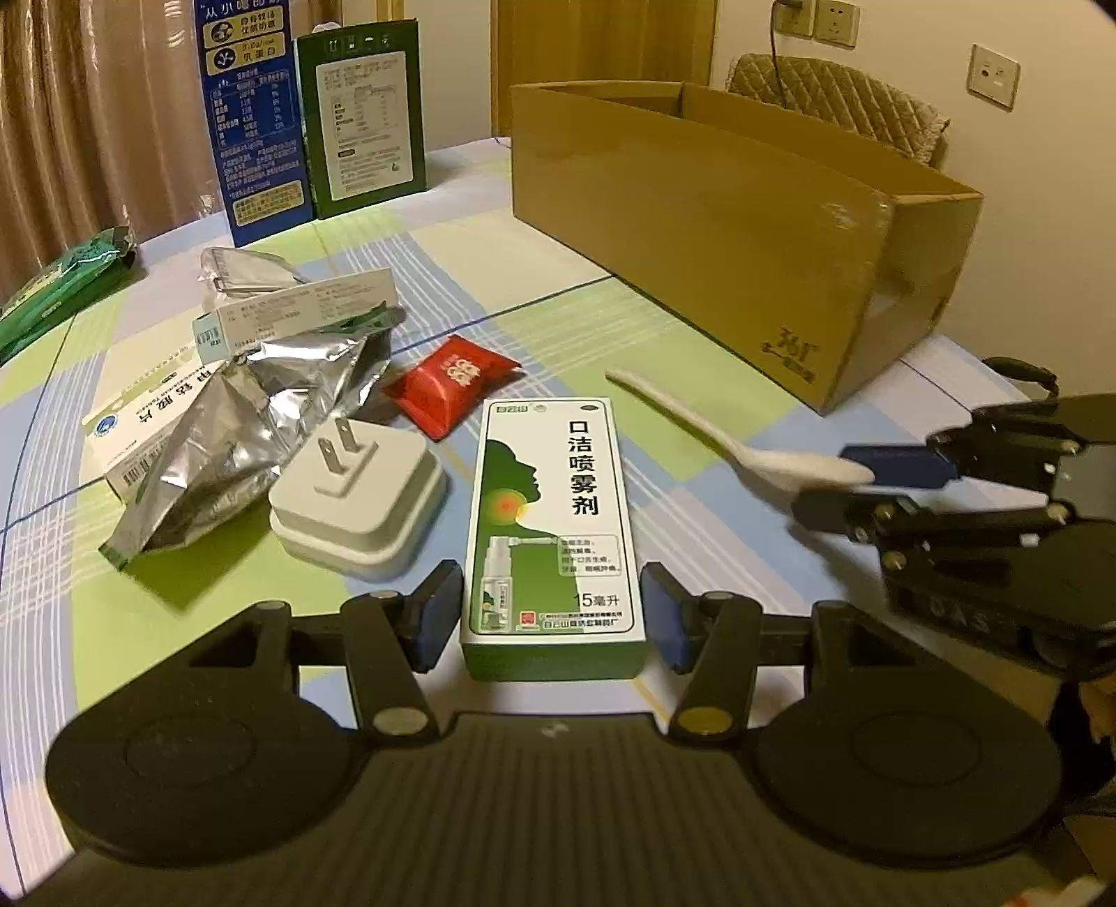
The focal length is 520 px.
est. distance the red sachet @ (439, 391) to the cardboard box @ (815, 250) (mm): 199
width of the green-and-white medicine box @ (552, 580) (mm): 51
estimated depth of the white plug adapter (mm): 184
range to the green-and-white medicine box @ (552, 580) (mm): 152
